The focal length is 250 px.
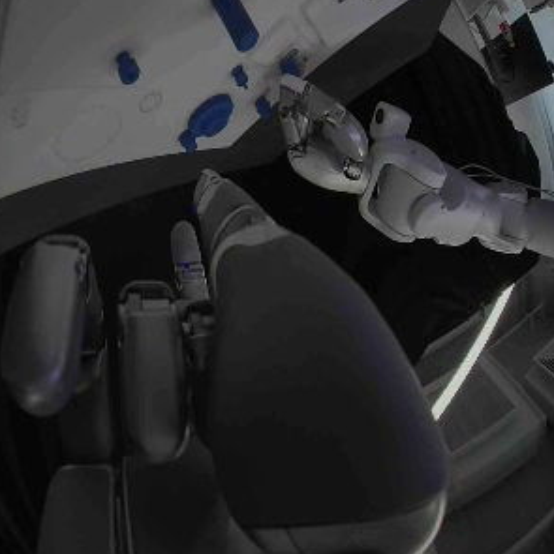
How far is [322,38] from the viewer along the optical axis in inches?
9.98

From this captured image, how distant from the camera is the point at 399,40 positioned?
395mm

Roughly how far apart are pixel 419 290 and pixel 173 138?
3.720 ft

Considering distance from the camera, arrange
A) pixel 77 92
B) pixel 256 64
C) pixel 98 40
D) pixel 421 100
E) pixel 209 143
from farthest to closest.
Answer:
pixel 421 100 > pixel 209 143 > pixel 256 64 > pixel 77 92 > pixel 98 40

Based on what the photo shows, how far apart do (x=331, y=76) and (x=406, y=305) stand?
0.914 metres

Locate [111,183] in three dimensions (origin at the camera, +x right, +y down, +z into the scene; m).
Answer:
(-0.215, -0.100, 0.276)

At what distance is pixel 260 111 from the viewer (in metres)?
0.340

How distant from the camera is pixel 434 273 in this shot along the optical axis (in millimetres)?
1076

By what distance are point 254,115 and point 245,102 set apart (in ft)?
0.225

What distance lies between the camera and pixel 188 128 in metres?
0.288

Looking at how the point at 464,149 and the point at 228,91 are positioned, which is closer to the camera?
the point at 228,91

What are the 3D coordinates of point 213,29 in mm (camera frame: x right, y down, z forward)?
(-43, -146, 147)

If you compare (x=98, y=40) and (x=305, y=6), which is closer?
(x=98, y=40)

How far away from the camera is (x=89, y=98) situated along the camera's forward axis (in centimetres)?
13.7

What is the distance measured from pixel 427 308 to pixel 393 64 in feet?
2.959

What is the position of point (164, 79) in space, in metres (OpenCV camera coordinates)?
(-0.096, -0.140, 0.181)

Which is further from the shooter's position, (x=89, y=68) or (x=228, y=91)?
(x=228, y=91)

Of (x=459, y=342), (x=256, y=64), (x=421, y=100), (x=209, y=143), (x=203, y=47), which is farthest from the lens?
(x=459, y=342)

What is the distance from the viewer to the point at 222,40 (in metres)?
0.181

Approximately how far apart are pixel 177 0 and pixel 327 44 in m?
0.235

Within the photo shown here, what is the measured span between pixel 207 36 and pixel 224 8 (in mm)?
36

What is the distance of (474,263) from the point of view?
1.114 m

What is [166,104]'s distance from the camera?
0.214m
